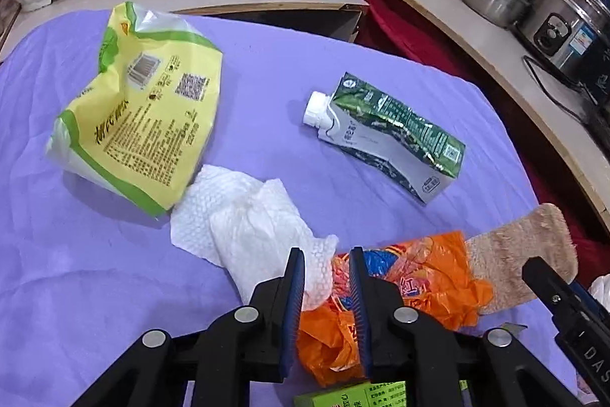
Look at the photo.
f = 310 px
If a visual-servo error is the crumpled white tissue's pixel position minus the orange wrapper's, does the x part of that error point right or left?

left

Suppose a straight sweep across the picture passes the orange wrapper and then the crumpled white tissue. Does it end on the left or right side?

left

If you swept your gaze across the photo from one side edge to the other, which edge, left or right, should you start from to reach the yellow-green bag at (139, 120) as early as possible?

left

